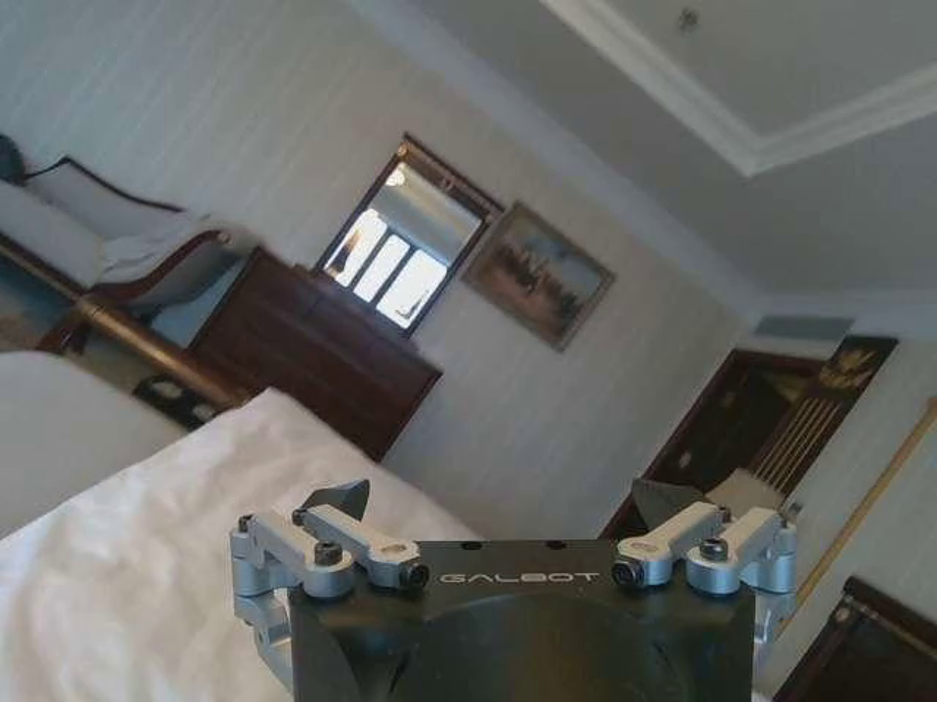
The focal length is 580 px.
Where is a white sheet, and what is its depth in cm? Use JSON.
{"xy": [114, 584], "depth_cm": 59.5}
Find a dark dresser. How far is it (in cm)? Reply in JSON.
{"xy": [287, 332], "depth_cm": 299.6}
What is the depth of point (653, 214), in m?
3.611
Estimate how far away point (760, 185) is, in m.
2.767
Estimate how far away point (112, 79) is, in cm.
317.2
